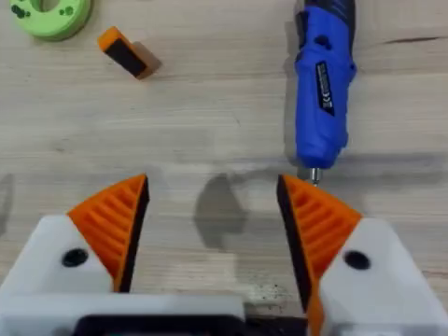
What distance is the blue screwdriver at [322, 89] from the camera at in cm?
around 31.2 cm
I'm checking: the surface at [177, 38] further than 27 cm from the camera? Yes or no?
yes
How far back from the lens is the surface at [22, 74] in cm?
around 38.5 cm
